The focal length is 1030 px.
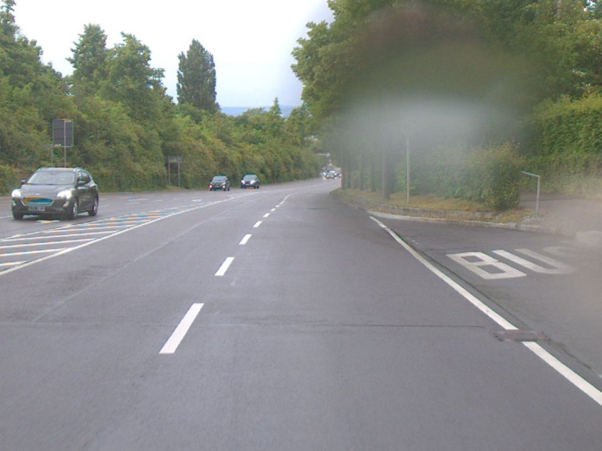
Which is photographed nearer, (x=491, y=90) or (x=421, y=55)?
(x=421, y=55)

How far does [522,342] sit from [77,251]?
11.5 metres

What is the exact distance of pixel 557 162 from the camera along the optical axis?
31.9 m

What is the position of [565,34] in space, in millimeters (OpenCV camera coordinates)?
(10412, -7129, 39875)

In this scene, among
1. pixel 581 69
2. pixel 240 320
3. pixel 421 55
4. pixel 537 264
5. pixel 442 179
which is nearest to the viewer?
pixel 240 320

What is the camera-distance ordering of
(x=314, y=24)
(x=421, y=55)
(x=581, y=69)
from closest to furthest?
(x=421, y=55) → (x=314, y=24) → (x=581, y=69)

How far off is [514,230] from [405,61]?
43.3 feet

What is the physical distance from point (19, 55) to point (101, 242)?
155ft

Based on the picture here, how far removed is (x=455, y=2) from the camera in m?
33.1

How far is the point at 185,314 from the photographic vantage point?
35.0 feet

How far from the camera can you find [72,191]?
3012 centimetres

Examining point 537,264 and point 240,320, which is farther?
point 537,264

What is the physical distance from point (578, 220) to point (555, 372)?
14.9 metres

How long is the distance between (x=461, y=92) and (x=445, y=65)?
43.9 inches

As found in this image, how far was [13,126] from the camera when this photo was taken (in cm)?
5550

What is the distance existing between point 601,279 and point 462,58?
2059cm

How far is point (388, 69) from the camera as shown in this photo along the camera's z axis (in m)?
34.9

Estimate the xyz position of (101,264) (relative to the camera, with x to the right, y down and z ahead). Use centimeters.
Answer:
(-310, 57, 1616)

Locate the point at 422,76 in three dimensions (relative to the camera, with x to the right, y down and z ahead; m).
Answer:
(4.02, -4.72, 33.81)

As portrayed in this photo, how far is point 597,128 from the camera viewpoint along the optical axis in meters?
28.0

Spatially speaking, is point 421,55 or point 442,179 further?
point 421,55

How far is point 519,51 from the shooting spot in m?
38.4

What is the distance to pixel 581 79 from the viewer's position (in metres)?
39.0
